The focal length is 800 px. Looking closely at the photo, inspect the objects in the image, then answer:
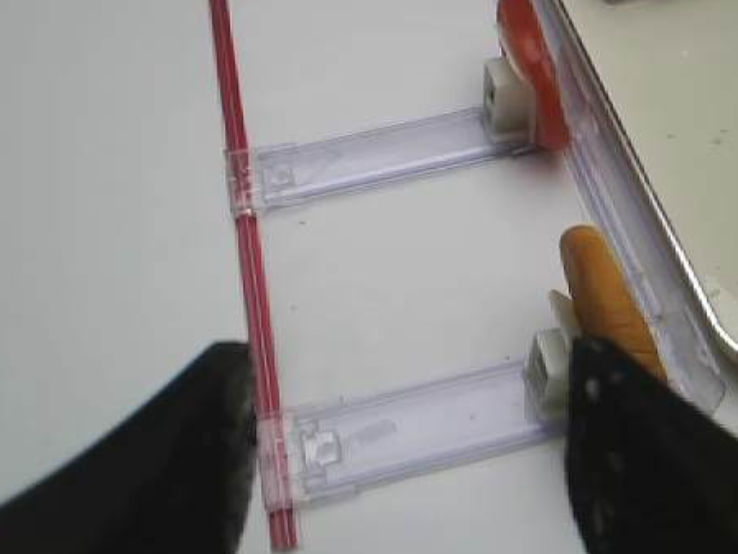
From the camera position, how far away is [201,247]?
0.36 metres

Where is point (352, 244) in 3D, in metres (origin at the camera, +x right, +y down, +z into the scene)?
(-0.007, -0.015, 0.360)

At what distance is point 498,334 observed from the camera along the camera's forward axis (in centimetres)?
33.5

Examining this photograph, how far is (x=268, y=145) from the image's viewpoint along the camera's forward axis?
0.39m

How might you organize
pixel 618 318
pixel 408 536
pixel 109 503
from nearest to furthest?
pixel 109 503 < pixel 618 318 < pixel 408 536

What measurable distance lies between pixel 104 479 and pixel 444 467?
0.799 feet

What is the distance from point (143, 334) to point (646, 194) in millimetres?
220

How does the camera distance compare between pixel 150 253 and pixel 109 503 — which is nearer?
pixel 109 503

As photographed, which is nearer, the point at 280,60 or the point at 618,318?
the point at 618,318

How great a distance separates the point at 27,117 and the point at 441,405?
0.25 m

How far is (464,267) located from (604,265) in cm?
9.5

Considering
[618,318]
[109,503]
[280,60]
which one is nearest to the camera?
[109,503]

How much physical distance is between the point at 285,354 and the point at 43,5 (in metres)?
0.26

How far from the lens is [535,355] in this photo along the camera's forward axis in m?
0.29

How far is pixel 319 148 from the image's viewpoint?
38.5 cm

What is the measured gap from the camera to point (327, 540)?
1.003ft

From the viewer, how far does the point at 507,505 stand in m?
0.30

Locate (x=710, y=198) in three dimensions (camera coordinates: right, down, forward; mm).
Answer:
(151, -35, 349)

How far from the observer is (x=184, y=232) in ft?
1.21

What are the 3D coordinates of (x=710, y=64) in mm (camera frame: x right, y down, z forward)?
(168, -104, 383)

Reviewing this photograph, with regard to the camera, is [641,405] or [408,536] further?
[408,536]

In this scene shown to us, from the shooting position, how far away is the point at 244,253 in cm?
36.1

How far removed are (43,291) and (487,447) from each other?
0.662 ft
